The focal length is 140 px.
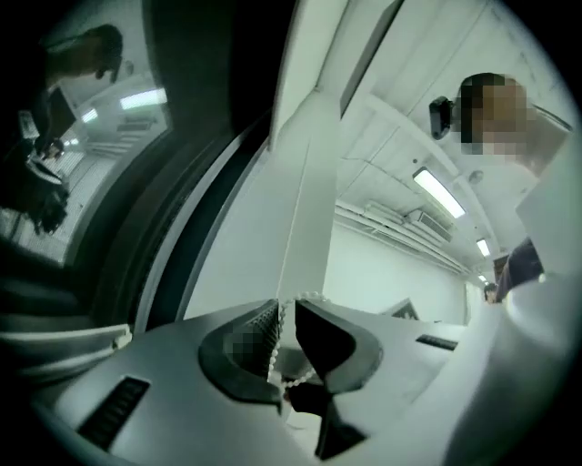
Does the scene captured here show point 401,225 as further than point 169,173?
Yes

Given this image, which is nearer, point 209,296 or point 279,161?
point 209,296

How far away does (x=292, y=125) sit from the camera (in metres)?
0.458

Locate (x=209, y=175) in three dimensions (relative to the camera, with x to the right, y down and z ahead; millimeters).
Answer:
(-145, -103, 214)

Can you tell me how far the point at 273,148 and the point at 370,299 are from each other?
2638 millimetres

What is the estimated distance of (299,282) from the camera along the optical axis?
0.253 metres

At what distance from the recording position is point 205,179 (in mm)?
207

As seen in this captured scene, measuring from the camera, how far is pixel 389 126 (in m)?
1.128

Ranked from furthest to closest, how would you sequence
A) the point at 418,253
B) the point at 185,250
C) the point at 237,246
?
the point at 418,253 > the point at 237,246 > the point at 185,250

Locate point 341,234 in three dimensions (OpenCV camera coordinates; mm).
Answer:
(889, 30, 2346)

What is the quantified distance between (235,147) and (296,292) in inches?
12.90

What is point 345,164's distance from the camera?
171.9cm

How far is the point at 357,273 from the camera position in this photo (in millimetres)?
2182

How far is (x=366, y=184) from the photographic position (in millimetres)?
1893

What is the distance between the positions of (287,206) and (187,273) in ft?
0.780

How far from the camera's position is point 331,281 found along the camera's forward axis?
80.88 inches

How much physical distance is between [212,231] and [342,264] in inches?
88.73

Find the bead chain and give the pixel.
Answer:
(272, 359)
